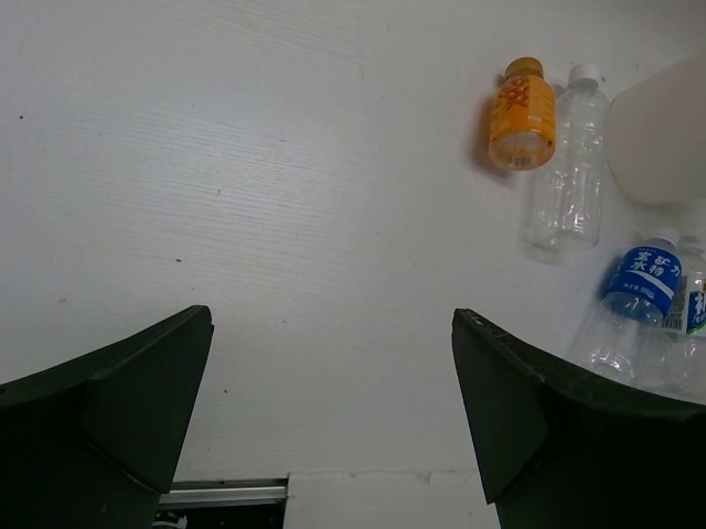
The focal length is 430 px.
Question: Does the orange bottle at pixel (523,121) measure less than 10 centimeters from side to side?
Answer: yes

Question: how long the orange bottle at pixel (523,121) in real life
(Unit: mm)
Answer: about 122 millimeters

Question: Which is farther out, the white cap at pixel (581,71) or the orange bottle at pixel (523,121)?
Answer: the white cap

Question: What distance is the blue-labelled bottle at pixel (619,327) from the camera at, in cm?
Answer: about 52.7 centimeters

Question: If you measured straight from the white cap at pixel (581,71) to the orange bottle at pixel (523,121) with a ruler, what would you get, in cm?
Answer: about 14.4 centimeters

